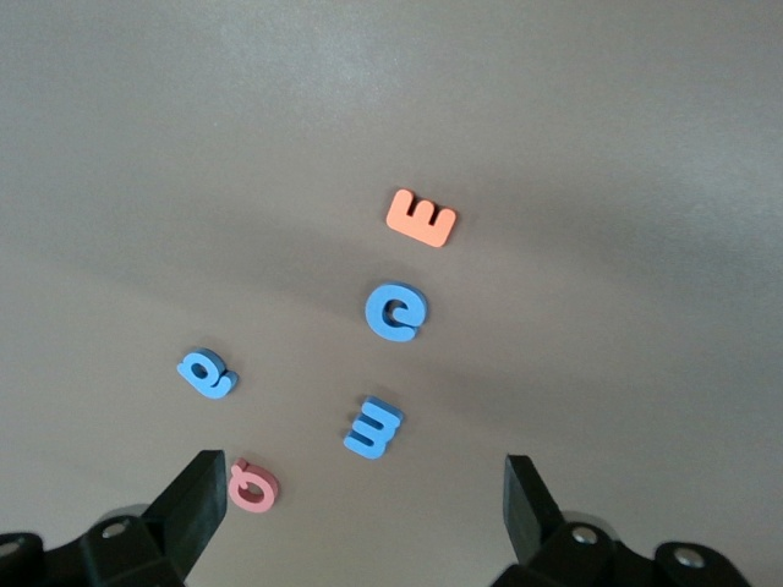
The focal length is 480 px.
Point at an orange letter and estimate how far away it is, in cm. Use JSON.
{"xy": [417, 223], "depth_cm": 23.7}
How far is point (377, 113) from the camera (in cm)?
23.0
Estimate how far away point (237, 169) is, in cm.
25.0
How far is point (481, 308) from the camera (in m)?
0.254
